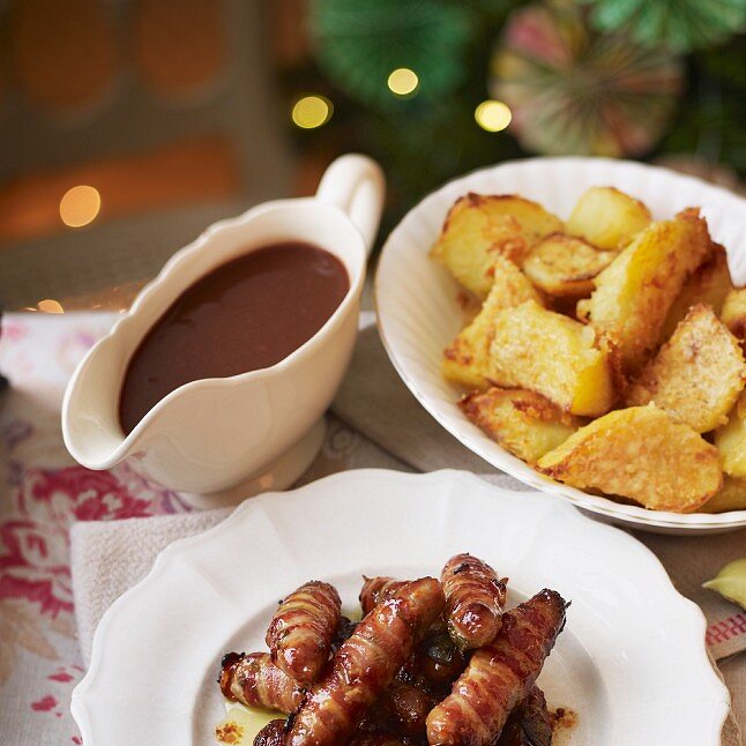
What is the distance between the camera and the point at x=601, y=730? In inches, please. 30.1 in.
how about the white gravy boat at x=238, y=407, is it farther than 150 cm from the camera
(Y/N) N.
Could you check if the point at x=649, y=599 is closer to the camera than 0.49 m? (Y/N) N.
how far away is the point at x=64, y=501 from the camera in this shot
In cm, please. 92.2 cm.
